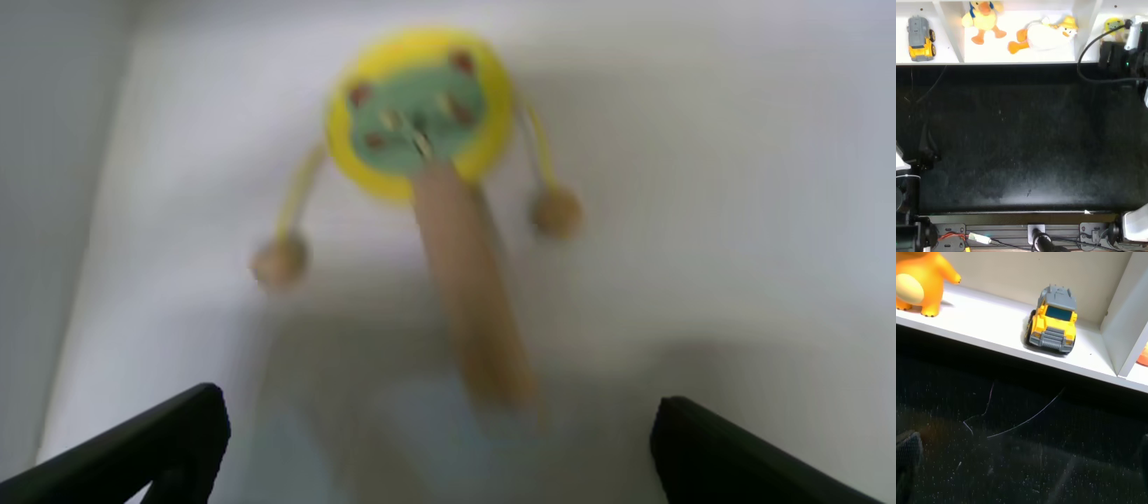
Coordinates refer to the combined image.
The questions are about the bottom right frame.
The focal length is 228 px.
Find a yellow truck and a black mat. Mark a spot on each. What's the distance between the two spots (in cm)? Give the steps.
Yellow truck: at (1053, 318), depth ≈ 28.1 cm
Black mat: at (937, 392), depth ≈ 33.6 cm
Gap in the image plane ≈ 18.8 cm
Depth gap = 33.6 − 28.1 = 5.5 cm
Distance = √(gap in the image plane² + depth gap²) = √(18.8² + 5.5²) = 19.6 cm
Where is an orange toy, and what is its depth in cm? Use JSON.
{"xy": [920, 280], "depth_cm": 28.6}
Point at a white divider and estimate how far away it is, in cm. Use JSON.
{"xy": [1147, 309], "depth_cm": 26.9}
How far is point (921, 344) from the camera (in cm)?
42.9
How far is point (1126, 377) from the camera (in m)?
0.304
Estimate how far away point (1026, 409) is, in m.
0.348
